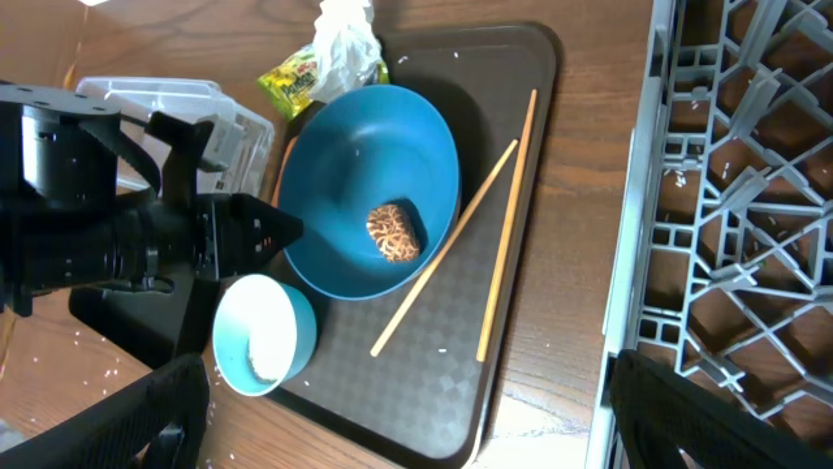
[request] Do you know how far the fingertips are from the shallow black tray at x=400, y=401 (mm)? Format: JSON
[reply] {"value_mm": 318}
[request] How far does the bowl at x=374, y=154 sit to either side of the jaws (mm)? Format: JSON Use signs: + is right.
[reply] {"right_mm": -43}
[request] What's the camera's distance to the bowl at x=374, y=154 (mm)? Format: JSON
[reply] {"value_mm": 441}
